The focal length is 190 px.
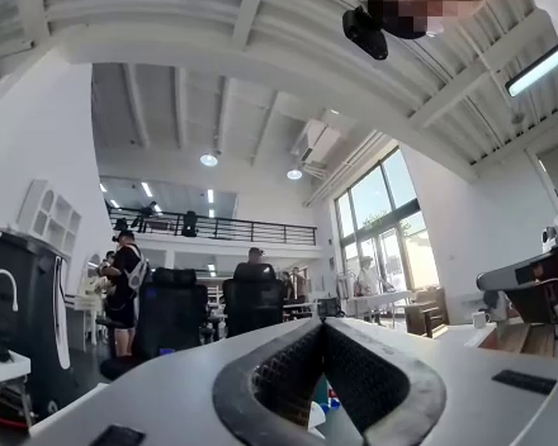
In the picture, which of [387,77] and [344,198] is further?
[344,198]

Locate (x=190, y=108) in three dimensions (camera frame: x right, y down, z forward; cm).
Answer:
(-286.1, -354.1, 546.5)

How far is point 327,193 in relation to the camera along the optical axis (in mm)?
7107

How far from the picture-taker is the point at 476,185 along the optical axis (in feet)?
7.543

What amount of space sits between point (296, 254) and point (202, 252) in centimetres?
324.9

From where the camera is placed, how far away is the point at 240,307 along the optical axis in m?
1.470

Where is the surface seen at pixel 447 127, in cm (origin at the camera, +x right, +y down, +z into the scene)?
(210.5, -129.2, 174.9)

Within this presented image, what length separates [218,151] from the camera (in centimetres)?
658.3

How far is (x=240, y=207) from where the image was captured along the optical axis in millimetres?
7133

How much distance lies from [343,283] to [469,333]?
5.197m

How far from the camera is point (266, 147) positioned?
684.3 cm

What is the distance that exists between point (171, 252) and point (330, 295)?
17.738ft

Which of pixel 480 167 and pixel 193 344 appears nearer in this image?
pixel 193 344

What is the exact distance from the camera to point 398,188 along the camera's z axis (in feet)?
14.429

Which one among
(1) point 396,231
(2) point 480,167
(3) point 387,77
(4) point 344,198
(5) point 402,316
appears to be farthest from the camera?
(4) point 344,198

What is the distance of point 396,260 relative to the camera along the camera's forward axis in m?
4.274

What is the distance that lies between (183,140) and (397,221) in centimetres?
734.4

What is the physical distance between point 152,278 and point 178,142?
6.703m

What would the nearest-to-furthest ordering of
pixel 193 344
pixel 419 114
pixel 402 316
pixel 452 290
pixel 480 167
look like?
pixel 193 344 < pixel 419 114 < pixel 480 167 < pixel 452 290 < pixel 402 316

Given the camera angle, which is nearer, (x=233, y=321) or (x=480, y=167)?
(x=233, y=321)

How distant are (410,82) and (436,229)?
2.981m

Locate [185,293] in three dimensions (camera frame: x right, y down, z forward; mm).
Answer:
(-746, 542, 1440)

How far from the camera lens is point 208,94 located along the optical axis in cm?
508.0
